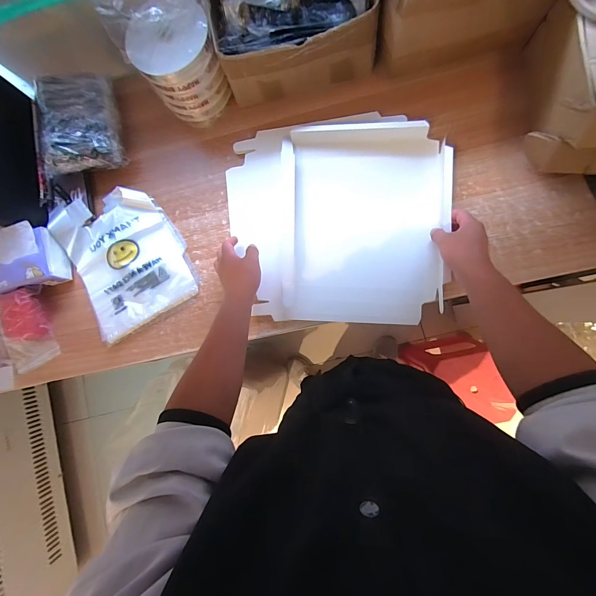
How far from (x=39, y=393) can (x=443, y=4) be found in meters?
1.728

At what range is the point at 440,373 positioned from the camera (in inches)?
37.98

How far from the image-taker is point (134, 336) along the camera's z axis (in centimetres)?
57.5

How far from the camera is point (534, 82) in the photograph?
0.495 meters

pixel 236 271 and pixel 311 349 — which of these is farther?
pixel 311 349

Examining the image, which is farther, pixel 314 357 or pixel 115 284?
pixel 314 357

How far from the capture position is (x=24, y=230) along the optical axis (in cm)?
52.8

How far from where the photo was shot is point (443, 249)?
44.0cm

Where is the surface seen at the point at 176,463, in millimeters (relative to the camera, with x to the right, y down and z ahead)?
(-113, 154, 275)

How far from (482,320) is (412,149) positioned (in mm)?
314

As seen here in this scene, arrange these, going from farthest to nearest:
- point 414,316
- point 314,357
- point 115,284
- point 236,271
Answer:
point 314,357, point 115,284, point 414,316, point 236,271

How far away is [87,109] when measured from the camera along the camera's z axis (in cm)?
55.4

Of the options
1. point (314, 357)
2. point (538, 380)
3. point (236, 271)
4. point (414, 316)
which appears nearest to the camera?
point (538, 380)

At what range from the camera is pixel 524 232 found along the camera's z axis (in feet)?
1.644

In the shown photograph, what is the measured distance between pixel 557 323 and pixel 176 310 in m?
1.111

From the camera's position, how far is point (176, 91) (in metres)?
0.510

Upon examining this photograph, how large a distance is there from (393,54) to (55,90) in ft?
1.997

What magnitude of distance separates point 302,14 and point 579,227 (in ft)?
1.844

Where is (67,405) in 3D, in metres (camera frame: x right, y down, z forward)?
(-1.058, 0.495, 1.362)

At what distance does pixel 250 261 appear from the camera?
0.464 metres

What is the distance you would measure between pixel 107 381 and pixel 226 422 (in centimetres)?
143.1

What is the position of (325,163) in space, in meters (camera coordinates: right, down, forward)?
(0.050, -0.247, 0.545)

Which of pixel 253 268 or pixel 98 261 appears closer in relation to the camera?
pixel 253 268
